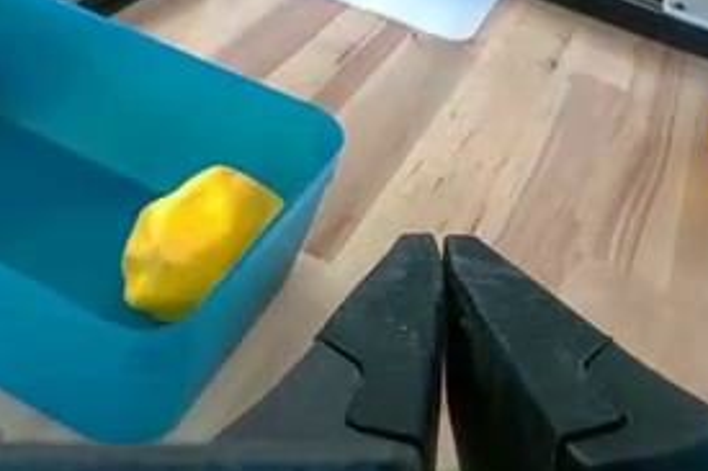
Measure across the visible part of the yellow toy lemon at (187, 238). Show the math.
Real size ≈ 5.8 cm
Opposite edges: (131, 306), (241, 174)
Size in the image = √((241 - 131)² + (306 - 174)²) = 172 px
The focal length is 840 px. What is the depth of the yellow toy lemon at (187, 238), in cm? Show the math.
Depth = focal length × real size / size in the image = 840 × 5.8 / 172 = 28.3 cm
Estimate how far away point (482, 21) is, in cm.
52.3
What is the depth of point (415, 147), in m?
0.421
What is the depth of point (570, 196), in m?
0.413
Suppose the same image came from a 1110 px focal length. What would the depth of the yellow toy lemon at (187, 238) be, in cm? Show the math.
Depth = focal length × real size / size in the image = 1110 × 5.8 / 172 = 37.4 cm
